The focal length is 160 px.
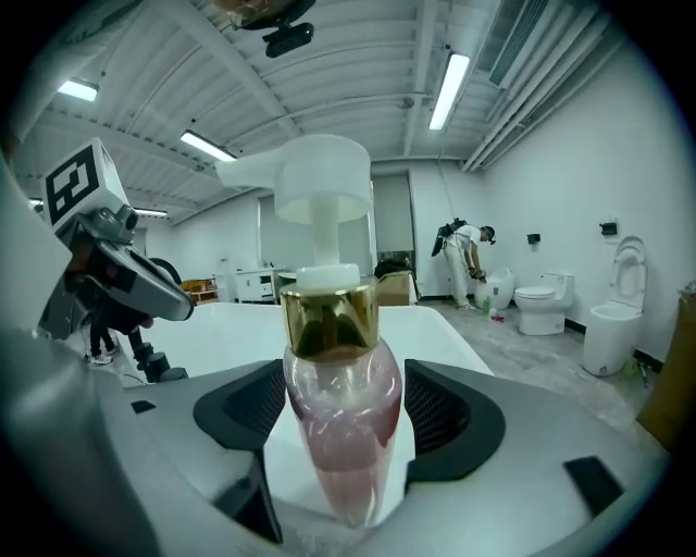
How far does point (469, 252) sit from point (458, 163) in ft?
6.181

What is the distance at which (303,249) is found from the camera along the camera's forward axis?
3.185 meters

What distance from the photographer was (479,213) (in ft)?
7.816

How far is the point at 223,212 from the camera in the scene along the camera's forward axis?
3396 mm

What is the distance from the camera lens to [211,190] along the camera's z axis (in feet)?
9.557

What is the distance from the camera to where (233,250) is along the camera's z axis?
343.3 cm

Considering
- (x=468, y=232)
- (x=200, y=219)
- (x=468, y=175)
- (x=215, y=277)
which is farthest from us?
(x=200, y=219)

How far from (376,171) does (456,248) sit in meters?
1.983

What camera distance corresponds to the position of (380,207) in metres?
2.904

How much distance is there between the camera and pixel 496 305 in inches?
68.28

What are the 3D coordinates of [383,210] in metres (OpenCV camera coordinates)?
(0.672, -1.301, 2.901)

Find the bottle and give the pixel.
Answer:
[336,424]

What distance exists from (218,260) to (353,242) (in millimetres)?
3478

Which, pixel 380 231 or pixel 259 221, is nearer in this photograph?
pixel 380 231

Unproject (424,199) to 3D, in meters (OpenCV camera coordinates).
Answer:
(1.390, -1.447, 2.625)

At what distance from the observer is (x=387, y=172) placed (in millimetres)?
2738

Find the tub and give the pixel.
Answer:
(435, 326)

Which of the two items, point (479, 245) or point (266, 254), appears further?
point (266, 254)

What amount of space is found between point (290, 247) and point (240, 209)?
1.681 m
